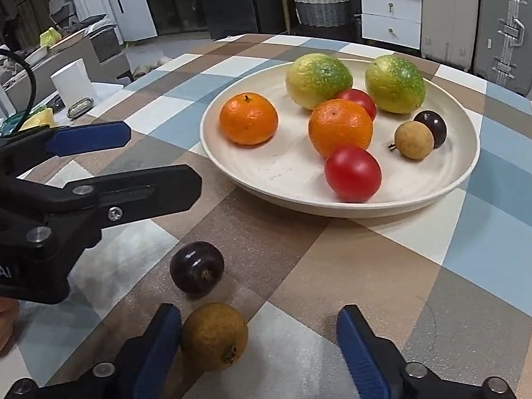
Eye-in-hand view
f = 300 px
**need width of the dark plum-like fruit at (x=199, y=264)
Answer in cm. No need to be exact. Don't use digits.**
Three centimetres

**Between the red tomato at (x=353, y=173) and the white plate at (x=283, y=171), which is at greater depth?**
The white plate

